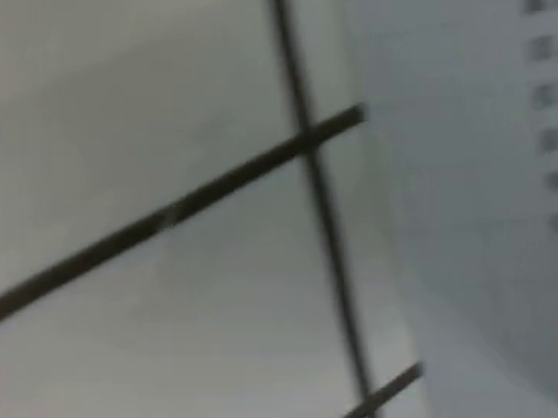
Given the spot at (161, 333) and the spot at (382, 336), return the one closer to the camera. spot at (161, 333)
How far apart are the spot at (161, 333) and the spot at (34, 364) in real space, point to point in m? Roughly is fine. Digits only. 0.02
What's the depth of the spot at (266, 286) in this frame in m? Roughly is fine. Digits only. 0.14
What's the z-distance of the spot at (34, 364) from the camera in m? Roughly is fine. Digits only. 0.12
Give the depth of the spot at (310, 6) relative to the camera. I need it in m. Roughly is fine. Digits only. 0.14
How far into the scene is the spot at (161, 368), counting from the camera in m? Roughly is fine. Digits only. 0.13
